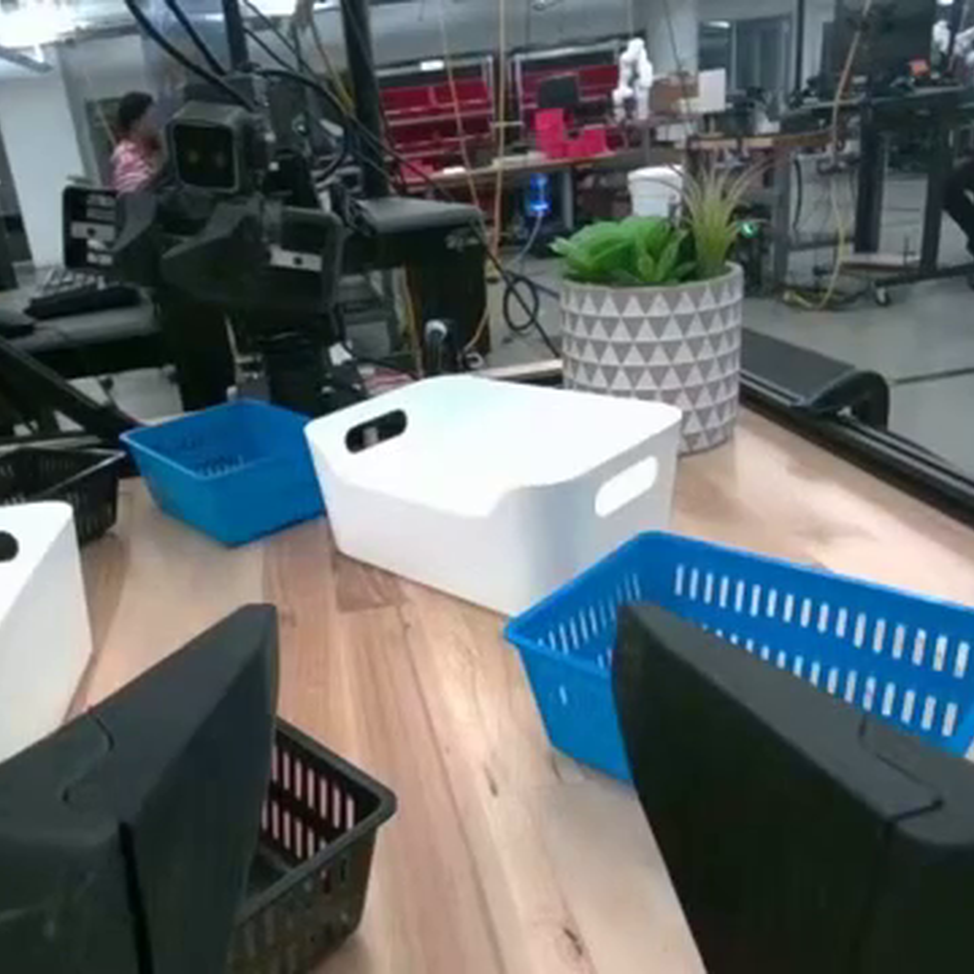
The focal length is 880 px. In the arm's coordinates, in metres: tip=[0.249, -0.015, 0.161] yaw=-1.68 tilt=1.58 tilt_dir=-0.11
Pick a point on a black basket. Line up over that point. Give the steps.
Black basket: pixel (331, 802)
Going straight down, the gripper lands: below the image
Offset right in the image ~ -0.039 m
Offset up in the image ~ 0.140 m
Image right, in the arm's axes = (cos(yaw), sin(yaw)) = (cos(-1.68), sin(-1.68)) = (-0.109, -0.994)
Image up, in the arm's axes = (-sin(yaw), cos(yaw)) = (0.994, -0.109)
Move = offset right * image right + offset up * image up = -0.039 * (-0.109, -0.994) + 0.140 * (0.994, -0.109) = (0.143, 0.024) m
New position = tip + move = (0.249, -0.015) + (0.143, 0.024) = (0.392, 0.009) m
Distance to move = sqrt(0.143**2 + 0.024**2) = 0.145 m
Lined up already (within 0.02 m)? 0.145 >= 0.02, so no
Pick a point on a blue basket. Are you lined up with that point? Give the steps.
Blue basket: pixel (907, 653)
Going straight down, the gripper lands: below the image
Offset right in the image ~ 0.181 m
Offset up in the image ~ 0.195 m
Image right, in the arm's axes = (cos(yaw), sin(yaw)) = (cos(-1.68), sin(-1.68)) = (-0.109, -0.994)
Image up, in the arm's axes = (-sin(yaw), cos(yaw)) = (0.994, -0.109)
Move = offset right * image right + offset up * image up = 0.181 * (-0.109, -0.994) + 0.195 * (0.994, -0.109) = (0.174, -0.201) m
New position = tip + move = (0.249, -0.015) + (0.174, -0.201) = (0.423, -0.216) m
Distance to move = sqrt(0.174**2 + (-0.201)**2) = 0.266 m
Lined up (within 0.02 m)? 0.266 >= 0.02, so no
